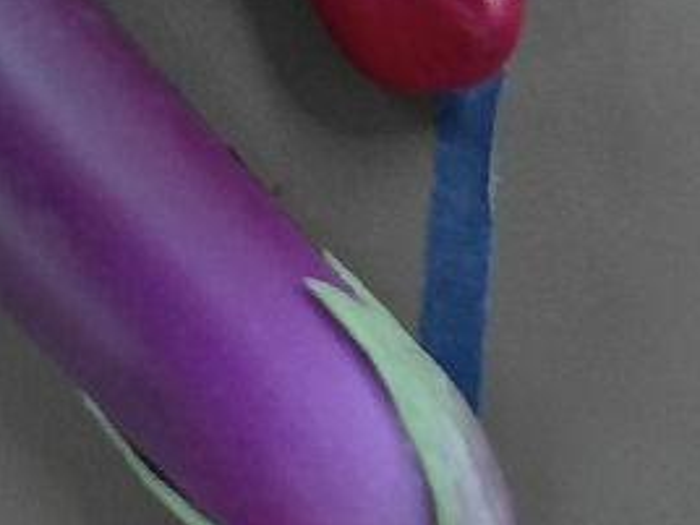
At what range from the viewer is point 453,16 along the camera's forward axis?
164 millimetres

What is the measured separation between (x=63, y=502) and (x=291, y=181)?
0.203ft

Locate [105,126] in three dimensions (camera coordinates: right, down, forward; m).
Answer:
(-0.029, -0.016, 0.142)

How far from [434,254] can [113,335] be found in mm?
60

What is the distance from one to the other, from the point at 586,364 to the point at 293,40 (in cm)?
6.6

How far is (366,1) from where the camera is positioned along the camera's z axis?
0.16 meters

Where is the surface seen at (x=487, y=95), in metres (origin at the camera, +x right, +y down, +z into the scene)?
(0.020, -0.025, 0.184)

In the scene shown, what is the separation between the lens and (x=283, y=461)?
0.15 meters

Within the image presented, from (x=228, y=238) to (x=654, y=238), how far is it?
0.239 feet

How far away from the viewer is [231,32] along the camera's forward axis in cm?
17.9

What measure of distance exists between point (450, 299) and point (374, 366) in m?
0.04

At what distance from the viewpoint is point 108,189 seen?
14.1 cm

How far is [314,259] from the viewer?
6.13 inches

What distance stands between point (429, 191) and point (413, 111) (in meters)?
0.01

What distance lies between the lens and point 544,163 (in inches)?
7.33

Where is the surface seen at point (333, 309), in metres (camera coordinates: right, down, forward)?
(-0.002, 0.006, 0.152)

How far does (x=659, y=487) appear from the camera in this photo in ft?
0.64

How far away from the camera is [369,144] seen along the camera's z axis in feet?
0.60
